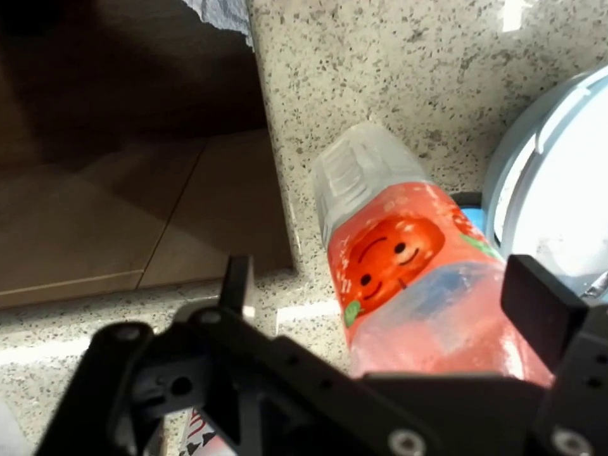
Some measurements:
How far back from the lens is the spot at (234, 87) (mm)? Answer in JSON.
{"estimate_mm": 1171}
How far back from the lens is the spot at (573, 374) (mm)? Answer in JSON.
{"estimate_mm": 90}
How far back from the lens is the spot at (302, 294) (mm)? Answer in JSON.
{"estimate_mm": 454}
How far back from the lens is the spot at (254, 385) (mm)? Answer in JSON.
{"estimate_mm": 90}
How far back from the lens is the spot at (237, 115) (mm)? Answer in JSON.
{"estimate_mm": 1195}
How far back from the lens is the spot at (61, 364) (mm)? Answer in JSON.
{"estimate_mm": 470}
